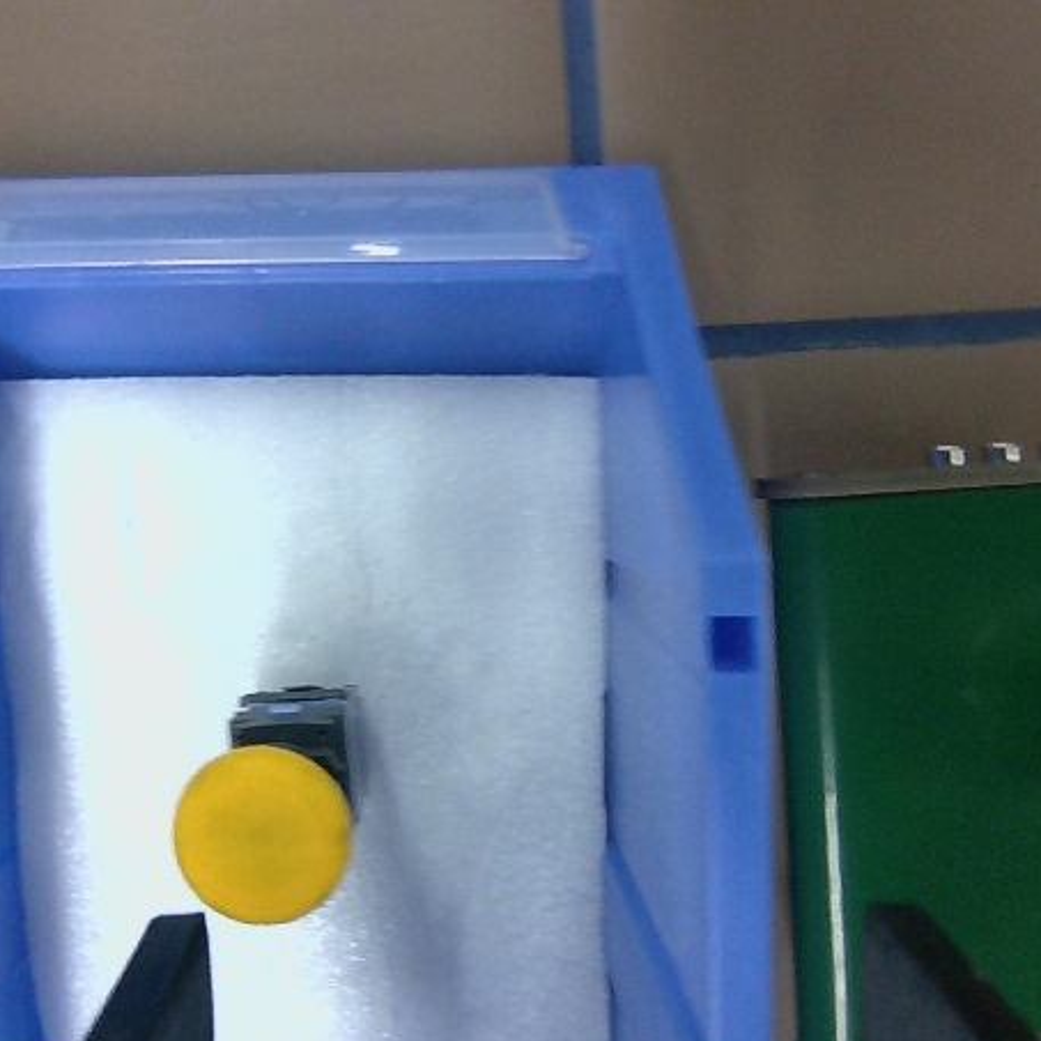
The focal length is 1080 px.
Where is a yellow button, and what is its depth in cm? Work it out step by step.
Pixel: (263, 826)
Edges: (175, 835), (350, 835)
Apparent size = 350 - 175 = 175 px
Actual size ≈ 3.6 cm
Depth = focal length * actual size / apparent size = 1080 * 3.6 / 175 = 22.2 cm
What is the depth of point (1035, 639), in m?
0.27
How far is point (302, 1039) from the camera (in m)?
0.32
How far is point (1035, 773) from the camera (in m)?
0.27
